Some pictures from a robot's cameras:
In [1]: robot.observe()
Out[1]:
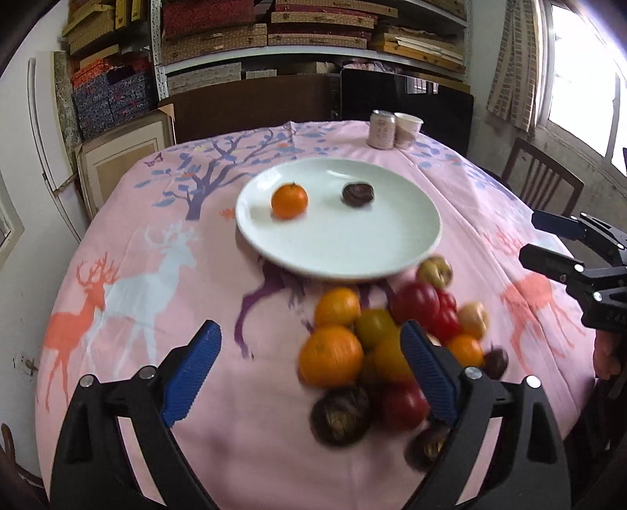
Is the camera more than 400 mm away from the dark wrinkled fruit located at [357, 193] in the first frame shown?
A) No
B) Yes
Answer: A
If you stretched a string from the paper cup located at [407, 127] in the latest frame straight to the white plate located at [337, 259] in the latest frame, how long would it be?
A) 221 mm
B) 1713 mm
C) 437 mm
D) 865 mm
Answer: C
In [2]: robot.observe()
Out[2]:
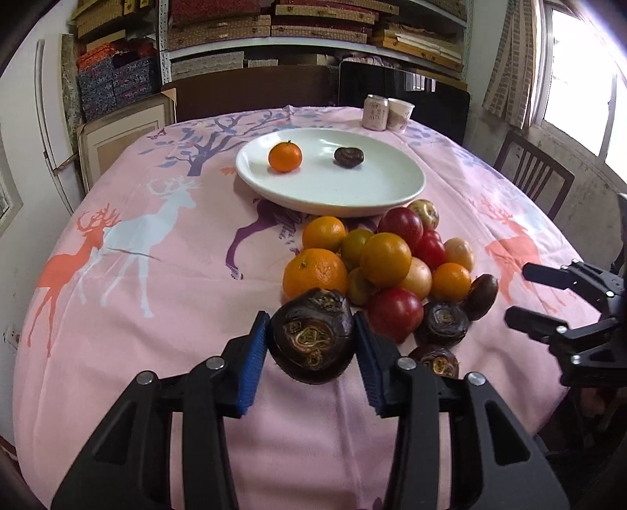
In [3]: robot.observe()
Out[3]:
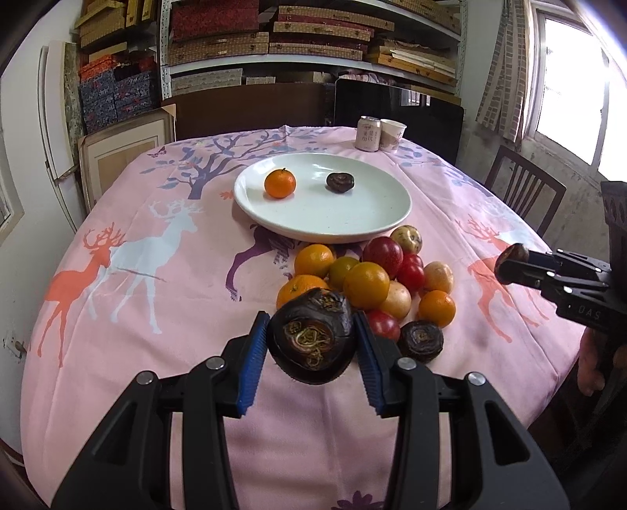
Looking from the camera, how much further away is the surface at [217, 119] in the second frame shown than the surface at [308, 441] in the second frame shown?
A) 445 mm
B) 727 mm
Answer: A
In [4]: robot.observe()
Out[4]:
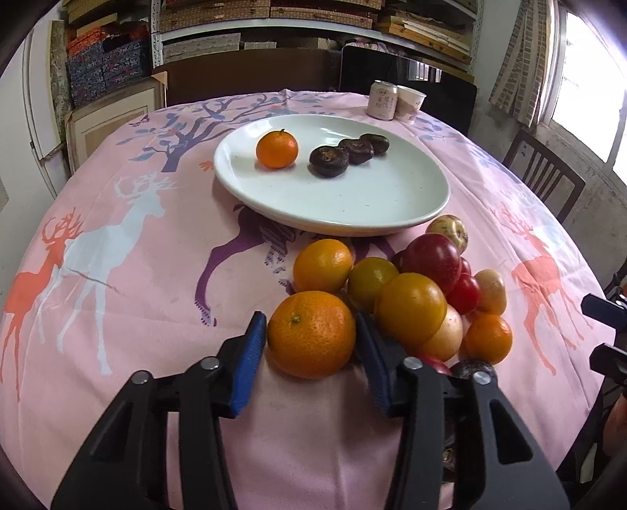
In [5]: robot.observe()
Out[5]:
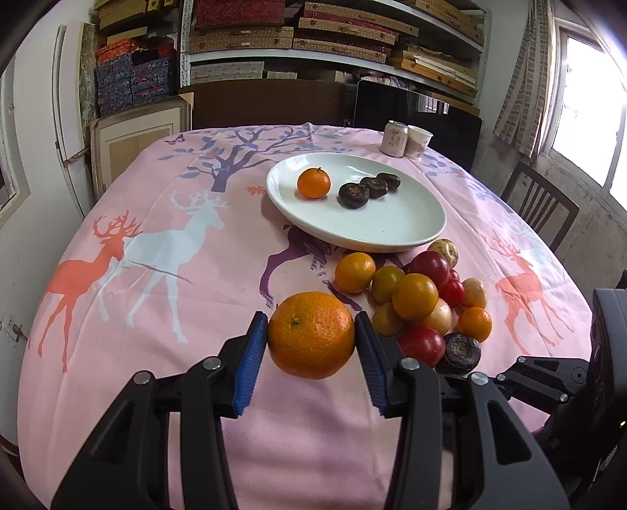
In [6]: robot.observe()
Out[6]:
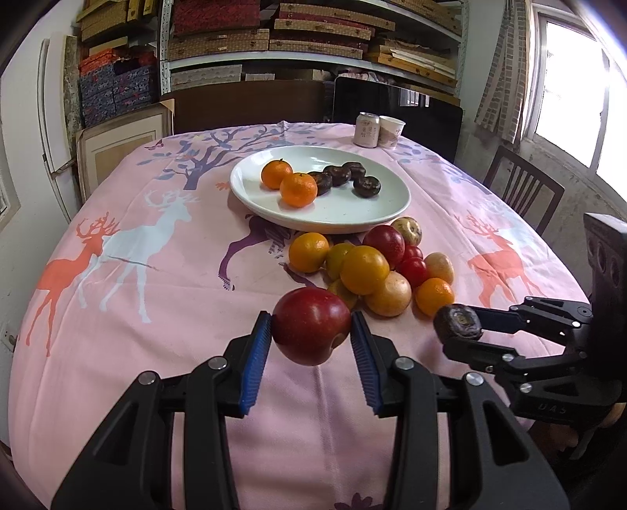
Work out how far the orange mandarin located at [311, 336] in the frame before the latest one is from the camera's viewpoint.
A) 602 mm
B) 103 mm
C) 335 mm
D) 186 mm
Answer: B
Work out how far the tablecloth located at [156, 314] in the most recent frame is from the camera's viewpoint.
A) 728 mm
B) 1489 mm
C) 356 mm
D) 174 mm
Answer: D
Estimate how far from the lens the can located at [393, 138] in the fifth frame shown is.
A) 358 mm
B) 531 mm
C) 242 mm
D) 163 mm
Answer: B
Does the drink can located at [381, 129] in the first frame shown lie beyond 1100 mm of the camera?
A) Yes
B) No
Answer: B
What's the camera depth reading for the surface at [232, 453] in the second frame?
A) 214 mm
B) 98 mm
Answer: B
